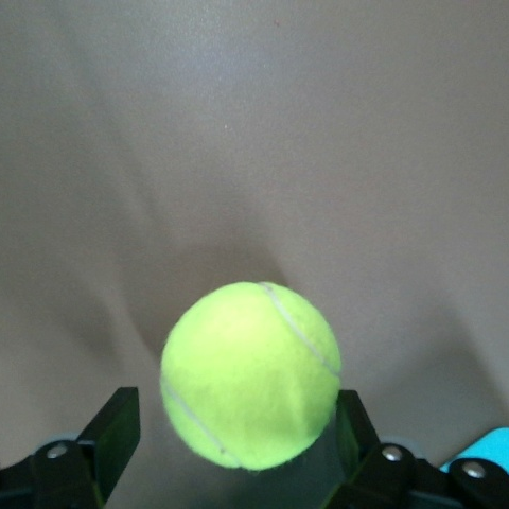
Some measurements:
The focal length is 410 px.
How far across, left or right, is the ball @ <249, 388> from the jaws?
5 mm to the right
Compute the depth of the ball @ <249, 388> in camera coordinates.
127 mm
